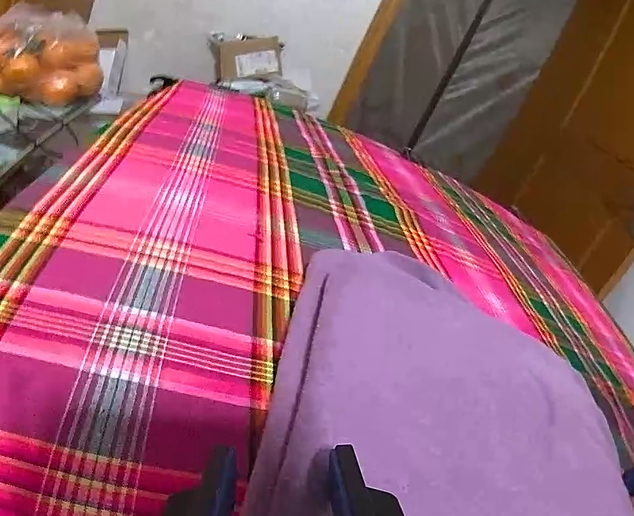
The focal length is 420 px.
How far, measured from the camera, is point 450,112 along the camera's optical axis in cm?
179.3

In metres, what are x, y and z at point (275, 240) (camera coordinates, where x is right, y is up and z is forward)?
(-0.028, 0.012, 0.281)

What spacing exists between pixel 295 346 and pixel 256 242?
0.102m

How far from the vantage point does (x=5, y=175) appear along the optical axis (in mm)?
455

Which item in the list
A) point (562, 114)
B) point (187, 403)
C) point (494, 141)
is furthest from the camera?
point (494, 141)

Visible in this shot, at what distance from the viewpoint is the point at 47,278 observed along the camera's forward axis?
17.3 centimetres

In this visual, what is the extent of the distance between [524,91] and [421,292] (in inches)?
77.72

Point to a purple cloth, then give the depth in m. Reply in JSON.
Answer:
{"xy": [432, 399], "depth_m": 0.155}

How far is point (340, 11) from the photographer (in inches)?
50.83

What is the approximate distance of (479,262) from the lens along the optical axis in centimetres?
42.4

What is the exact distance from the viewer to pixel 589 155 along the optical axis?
1218mm

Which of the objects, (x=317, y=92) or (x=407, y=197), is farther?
(x=317, y=92)

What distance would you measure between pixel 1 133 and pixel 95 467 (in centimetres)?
67.0

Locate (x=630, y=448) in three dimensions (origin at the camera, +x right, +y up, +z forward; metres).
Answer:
(0.295, -0.151, 0.272)

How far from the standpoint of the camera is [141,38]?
126.3 cm

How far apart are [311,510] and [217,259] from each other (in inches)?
6.25

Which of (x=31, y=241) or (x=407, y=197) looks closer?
(x=31, y=241)

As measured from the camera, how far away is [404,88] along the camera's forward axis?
5.651 feet
